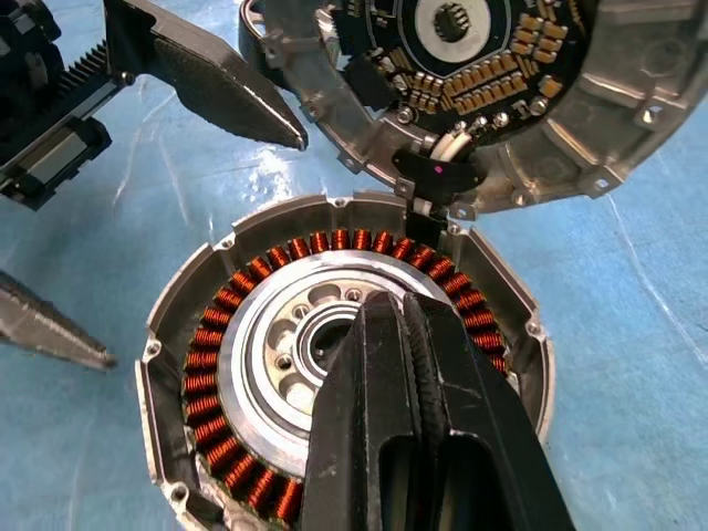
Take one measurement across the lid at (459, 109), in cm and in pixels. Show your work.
Physical span ≈ 8.3 cm
Endpoints: (303, 109), (691, 109)
Apparent span = 691 - 303 = 388 px
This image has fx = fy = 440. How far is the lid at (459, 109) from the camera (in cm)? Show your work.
Depth = focal length · physical span / apparent span = 440 · 8.3 / 388 = 9.4 cm
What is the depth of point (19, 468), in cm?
12.1
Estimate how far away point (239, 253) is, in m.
0.12
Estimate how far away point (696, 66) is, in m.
0.07
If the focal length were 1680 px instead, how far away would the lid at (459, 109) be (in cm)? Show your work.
Depth = focal length · physical span / apparent span = 1680 · 8.3 / 388 = 35.9 cm
